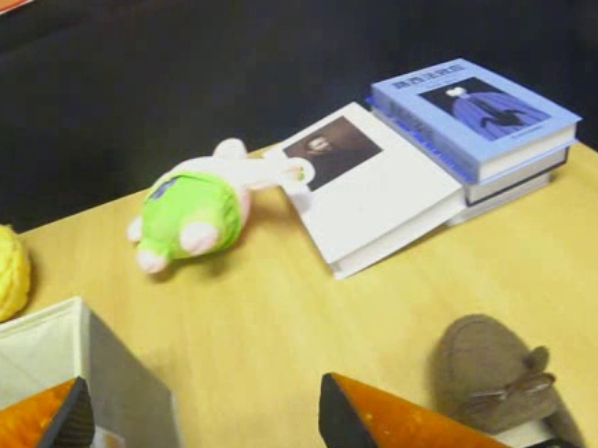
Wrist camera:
the blue cover at (479,121) distance from viewpoint	486 mm
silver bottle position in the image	not found
white book in view	true
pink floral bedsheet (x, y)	not in this picture
depth to the brown suede shoe	284 mm
